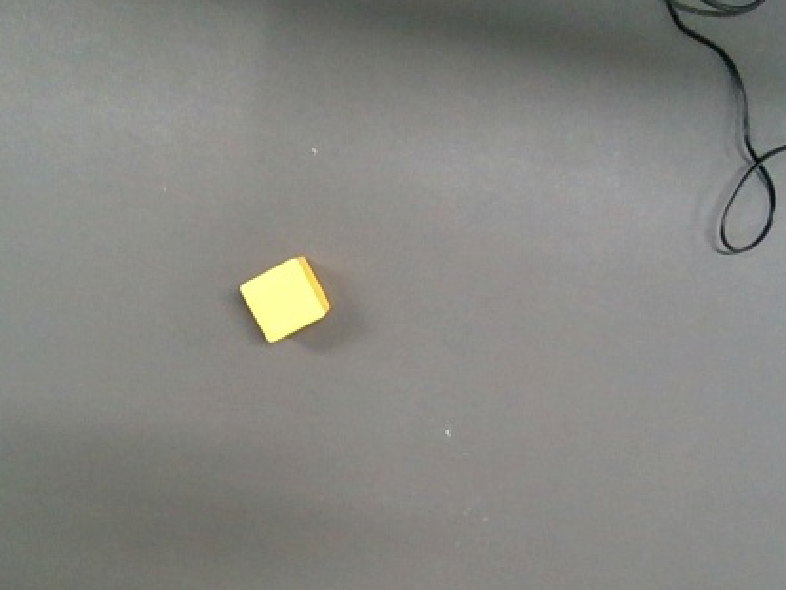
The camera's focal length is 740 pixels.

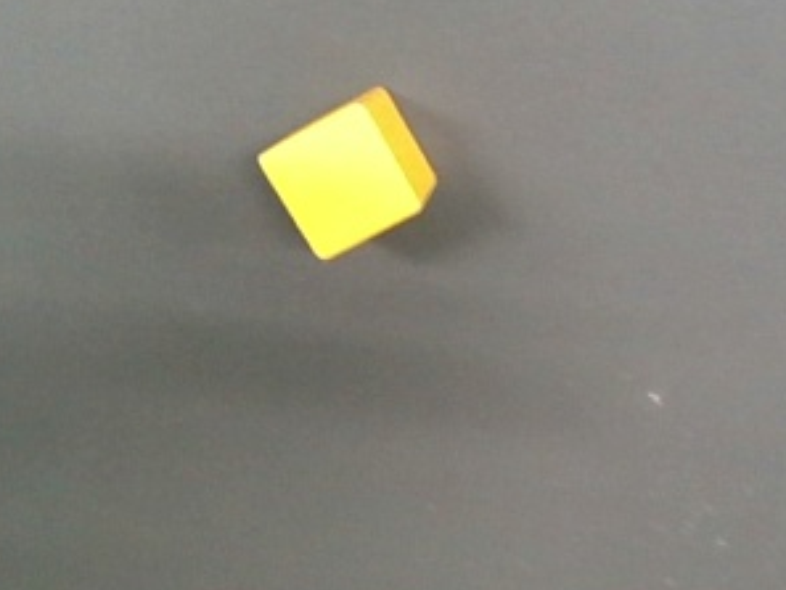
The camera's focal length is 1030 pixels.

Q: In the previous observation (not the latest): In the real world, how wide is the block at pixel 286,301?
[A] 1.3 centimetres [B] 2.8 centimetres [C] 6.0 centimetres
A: [C] 6.0 centimetres
